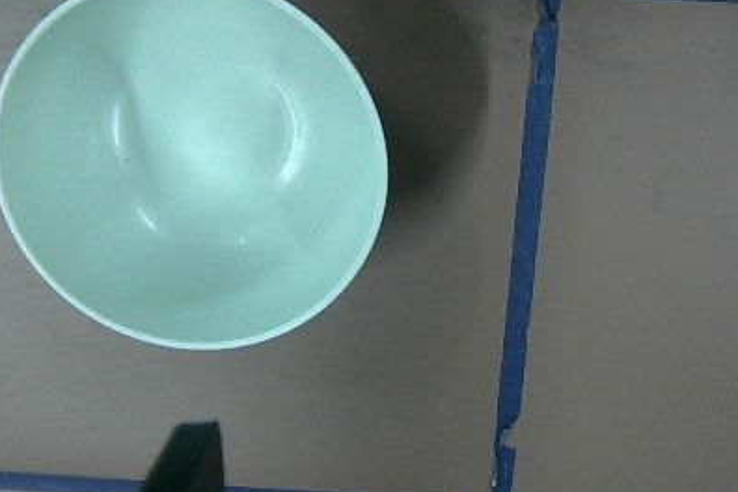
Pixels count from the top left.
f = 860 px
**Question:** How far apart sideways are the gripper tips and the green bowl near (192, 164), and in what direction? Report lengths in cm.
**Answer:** left 10

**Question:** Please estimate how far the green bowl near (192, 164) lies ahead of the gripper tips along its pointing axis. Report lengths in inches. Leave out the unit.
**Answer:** 7

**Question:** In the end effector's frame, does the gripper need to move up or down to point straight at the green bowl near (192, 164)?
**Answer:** up

